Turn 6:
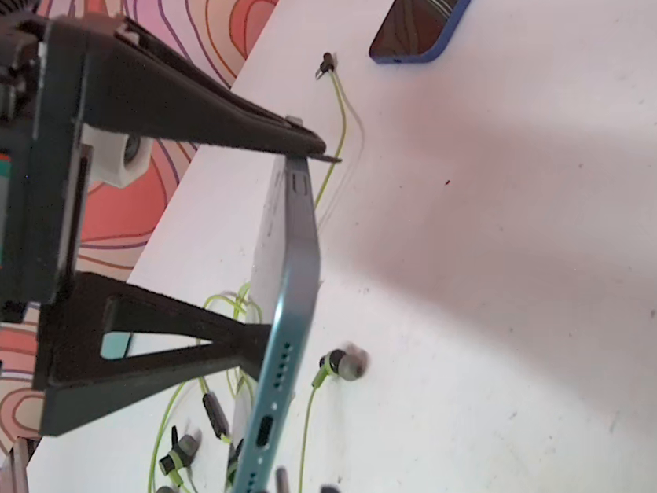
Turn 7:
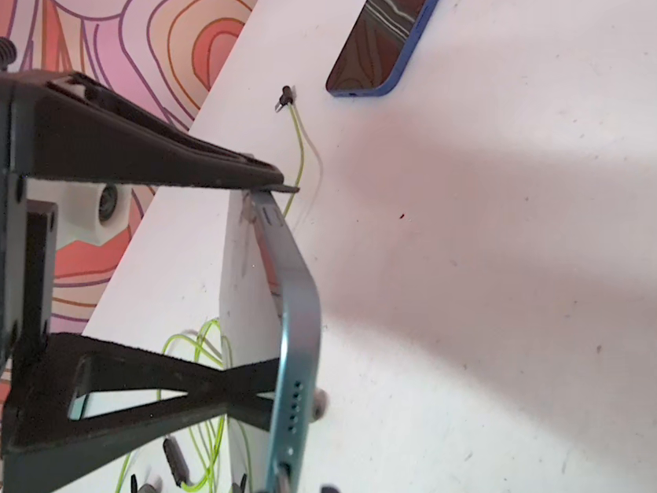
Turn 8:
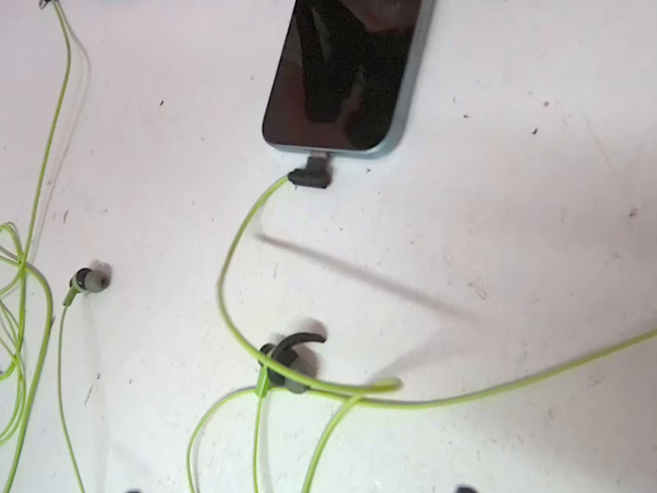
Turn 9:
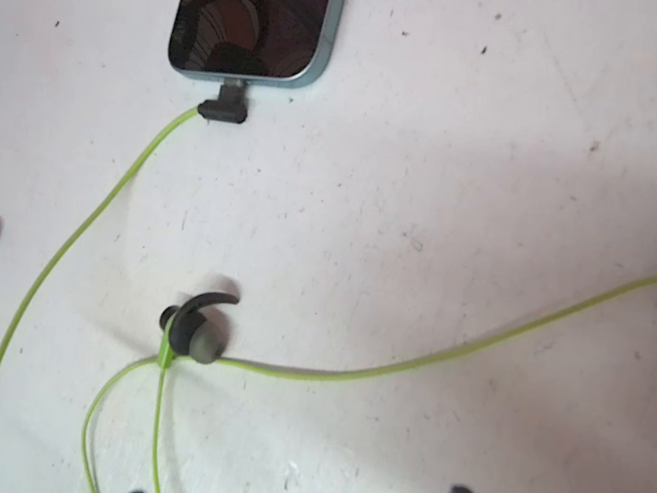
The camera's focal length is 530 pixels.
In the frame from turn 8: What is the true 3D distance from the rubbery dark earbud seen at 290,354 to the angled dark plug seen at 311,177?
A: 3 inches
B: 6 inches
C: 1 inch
A
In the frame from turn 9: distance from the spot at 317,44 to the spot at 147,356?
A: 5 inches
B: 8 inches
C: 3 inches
A
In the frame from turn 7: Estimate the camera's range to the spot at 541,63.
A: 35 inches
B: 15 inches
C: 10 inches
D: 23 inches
C
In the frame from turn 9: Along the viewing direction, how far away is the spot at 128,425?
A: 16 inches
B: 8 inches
B
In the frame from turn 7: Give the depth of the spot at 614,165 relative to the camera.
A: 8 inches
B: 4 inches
A
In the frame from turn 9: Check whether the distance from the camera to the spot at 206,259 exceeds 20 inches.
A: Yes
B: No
B
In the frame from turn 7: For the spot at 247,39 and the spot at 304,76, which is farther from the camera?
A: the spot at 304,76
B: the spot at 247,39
B
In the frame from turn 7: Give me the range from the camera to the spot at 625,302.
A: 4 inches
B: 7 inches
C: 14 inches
B
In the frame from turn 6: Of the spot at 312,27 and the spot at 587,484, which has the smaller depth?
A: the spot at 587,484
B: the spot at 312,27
A
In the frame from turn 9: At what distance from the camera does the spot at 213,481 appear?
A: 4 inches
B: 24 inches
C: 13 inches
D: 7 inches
D
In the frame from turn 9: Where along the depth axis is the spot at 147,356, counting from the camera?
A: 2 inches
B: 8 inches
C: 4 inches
B
